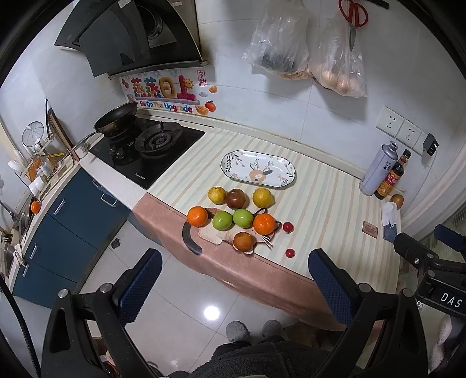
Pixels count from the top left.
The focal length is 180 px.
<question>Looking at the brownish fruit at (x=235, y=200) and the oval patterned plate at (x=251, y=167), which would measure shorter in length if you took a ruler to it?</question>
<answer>brownish fruit</answer>
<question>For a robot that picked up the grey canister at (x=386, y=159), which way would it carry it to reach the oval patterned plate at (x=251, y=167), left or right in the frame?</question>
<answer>left</answer>
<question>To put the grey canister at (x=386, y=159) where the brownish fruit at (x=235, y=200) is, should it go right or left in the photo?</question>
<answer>left</answer>
